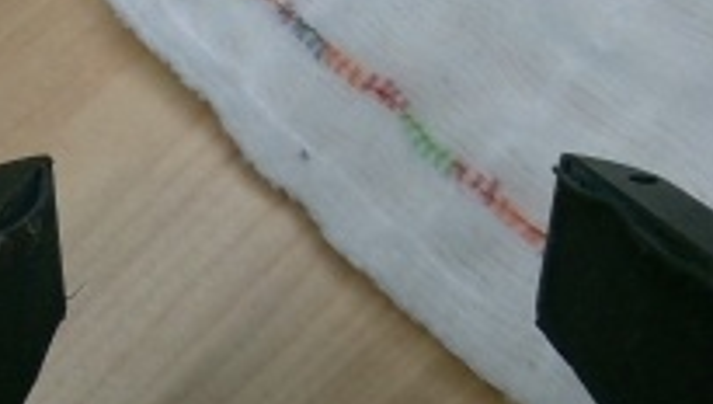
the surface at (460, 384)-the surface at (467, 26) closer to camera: The surface at (460, 384)
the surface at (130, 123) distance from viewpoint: 14.6cm
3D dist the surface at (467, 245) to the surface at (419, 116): 2.9cm
